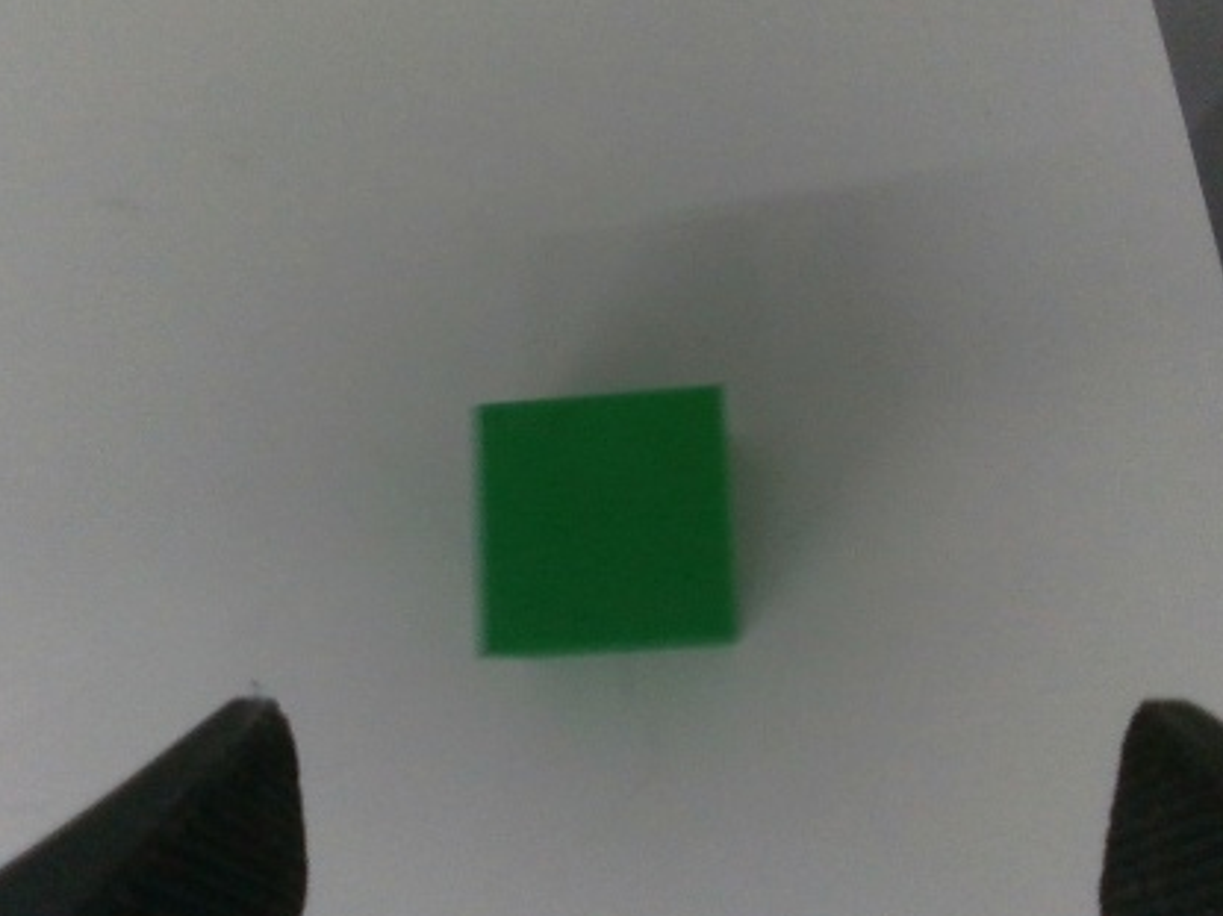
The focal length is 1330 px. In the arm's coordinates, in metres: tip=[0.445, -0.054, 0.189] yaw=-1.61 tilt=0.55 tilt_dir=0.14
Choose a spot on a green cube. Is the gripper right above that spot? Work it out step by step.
Green cube: at (608, 540)
Going straight down, the gripper lands at: (747, 747)
Gap right in the picture ≈ -0.027 m
Gap up in the picture ≈ 0.040 m
Picture right, in the arm's axes = (cos(yaw), sin(yaw)) = (cos(-1.61), sin(-1.61)) = (-0.039, -0.999)
Picture up, in the arm's axes = (-sin(yaw), cos(yaw)) = (0.999, -0.039)
Move = gap right × picture right + gap up × picture up = -0.027 × (-0.039, -0.999) + 0.040 × (0.999, -0.039) = (0.041, 0.025) m
New position = tip + move = (0.445, -0.054) + (0.041, 0.025) = (0.486, -0.029) m
Length of the move = √(0.041² + 0.025²) = 0.048 m
Lined up (within 0.02 m)? 0.048 ≥ 0.02, so no
